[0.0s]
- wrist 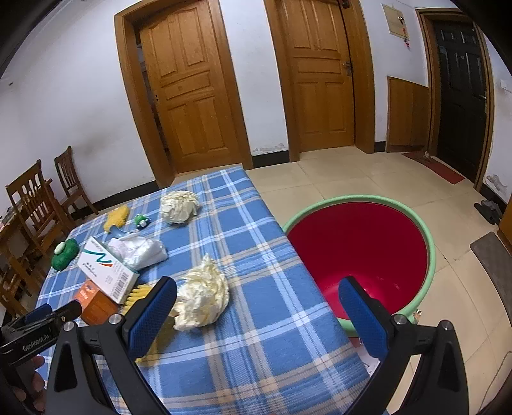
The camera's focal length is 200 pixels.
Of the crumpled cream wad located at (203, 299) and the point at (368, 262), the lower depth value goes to the crumpled cream wad located at (203, 299).
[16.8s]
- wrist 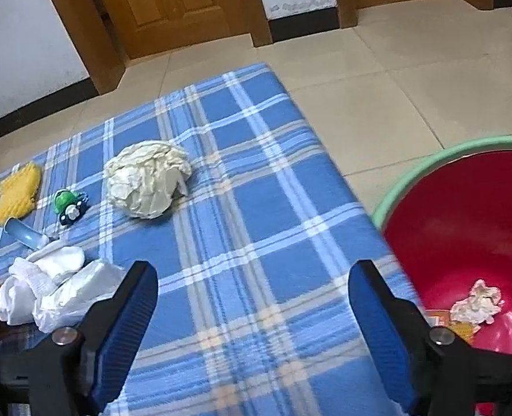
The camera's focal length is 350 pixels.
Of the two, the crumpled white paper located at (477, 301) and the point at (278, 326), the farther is the crumpled white paper located at (477, 301).
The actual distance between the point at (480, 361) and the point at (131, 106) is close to 1.72 m.
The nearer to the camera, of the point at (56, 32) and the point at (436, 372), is the point at (436, 372).
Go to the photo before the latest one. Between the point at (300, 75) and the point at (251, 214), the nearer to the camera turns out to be the point at (251, 214).
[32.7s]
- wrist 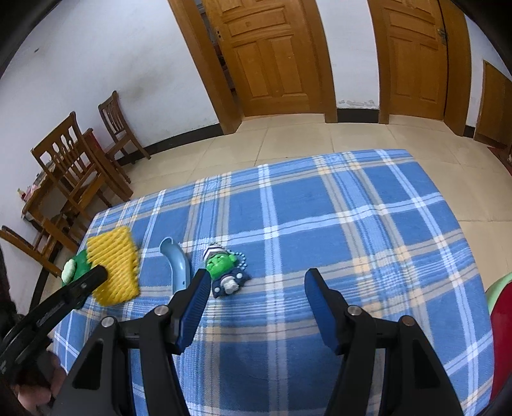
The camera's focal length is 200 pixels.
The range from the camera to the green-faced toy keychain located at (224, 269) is 0.14 m.
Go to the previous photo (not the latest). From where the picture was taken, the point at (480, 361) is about 0.07 m away.
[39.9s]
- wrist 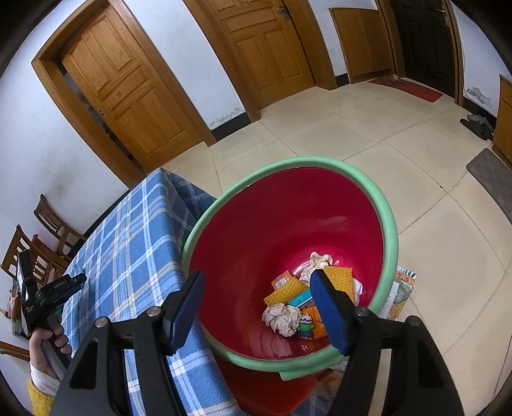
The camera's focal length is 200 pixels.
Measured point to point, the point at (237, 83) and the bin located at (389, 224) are 1.66 m apart.
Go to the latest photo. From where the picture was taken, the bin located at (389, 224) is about 0.14 m away.
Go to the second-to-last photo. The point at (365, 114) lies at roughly 1.18 m from the camera.
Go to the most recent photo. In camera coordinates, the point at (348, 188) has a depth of 0.20 m.
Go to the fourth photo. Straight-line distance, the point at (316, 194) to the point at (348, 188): 0.06 m.
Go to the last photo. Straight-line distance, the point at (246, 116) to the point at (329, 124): 0.74 m.
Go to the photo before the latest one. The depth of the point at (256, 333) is 0.12 m.
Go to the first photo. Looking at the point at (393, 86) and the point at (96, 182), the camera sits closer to the point at (393, 86).
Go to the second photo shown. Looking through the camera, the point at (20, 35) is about 1.39 m away.
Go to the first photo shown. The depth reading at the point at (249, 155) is 1.72 m.
